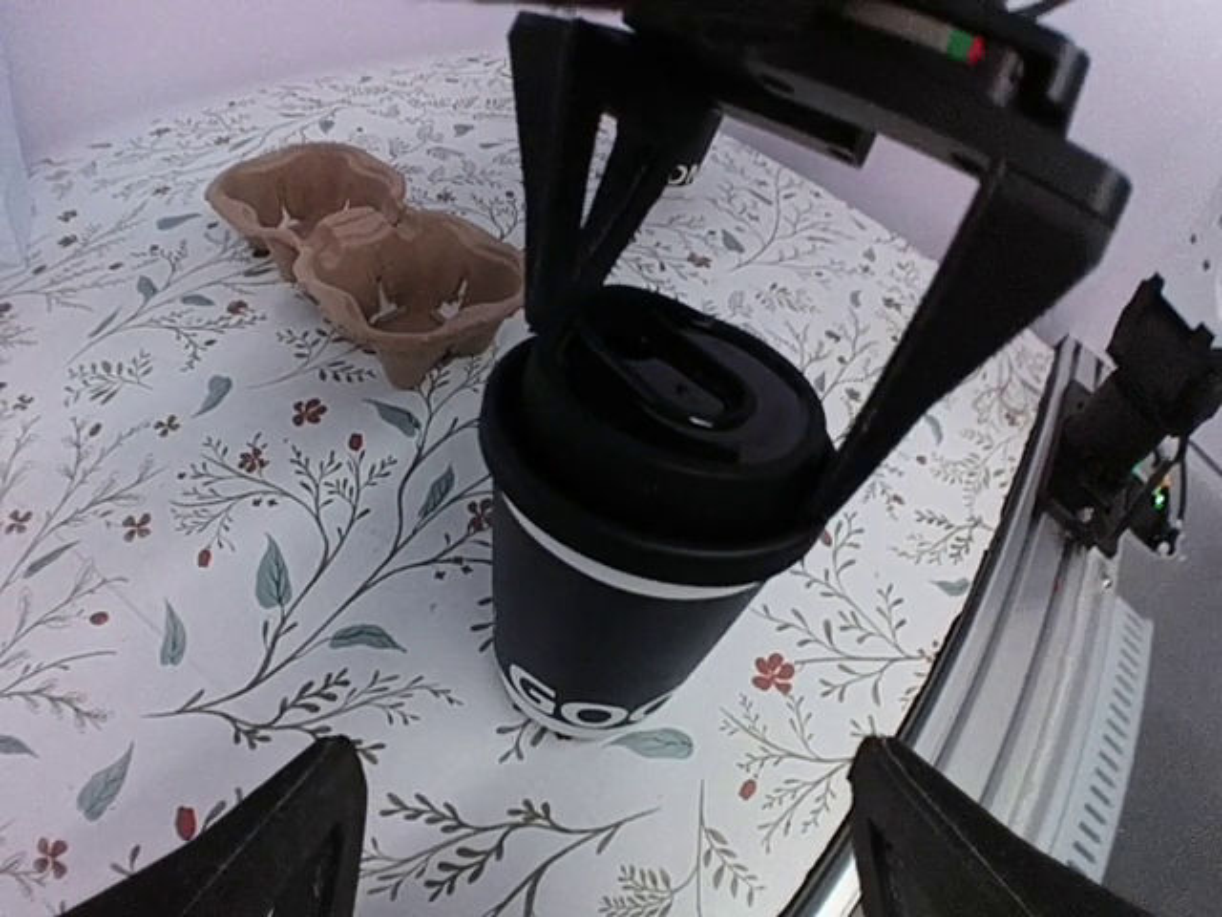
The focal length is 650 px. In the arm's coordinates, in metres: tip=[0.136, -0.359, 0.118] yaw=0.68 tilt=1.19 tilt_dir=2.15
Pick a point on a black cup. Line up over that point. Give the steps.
Black cup: pixel (655, 444)
Where the gripper would land: (519, 854)
Error right in the picture ~ 0.009 m
Error up in the picture ~ 0.069 m
Picture right, in the arm's axes = (cos(yaw), sin(yaw)) = (cos(0.68), sin(0.68)) = (0.778, 0.629)
Picture up, in the arm's axes = (-sin(yaw), cos(yaw)) = (-0.629, 0.778)
Move = error right * picture right + error up * picture up = 0.009 * (0.778, 0.629) + 0.069 * (-0.629, 0.778) = (-0.036, 0.059) m
New position = tip + move = (0.136, -0.359) + (-0.036, 0.059) = (0.100, -0.300) m
Distance to move = sqrt((-0.036)**2 + 0.059**2) = 0.069 m
Lined up already (within 0.02 m)? 0.069 >= 0.02, so no
